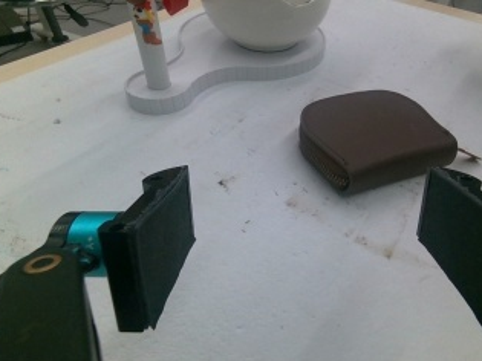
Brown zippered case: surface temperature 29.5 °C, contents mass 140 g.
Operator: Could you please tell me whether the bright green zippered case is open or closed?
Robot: The case is brown, and looks closed.
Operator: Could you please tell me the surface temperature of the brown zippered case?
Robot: The surface temperature of the brown zippered case is 29.5 °C.
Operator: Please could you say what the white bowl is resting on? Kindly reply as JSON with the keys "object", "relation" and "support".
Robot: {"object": "white bowl", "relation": "on", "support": "white curved-edged base"}
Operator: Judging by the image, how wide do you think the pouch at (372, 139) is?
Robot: About 109mm.
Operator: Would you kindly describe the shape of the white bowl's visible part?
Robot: The visible part of the bowl is rounded, curving in towards its base.
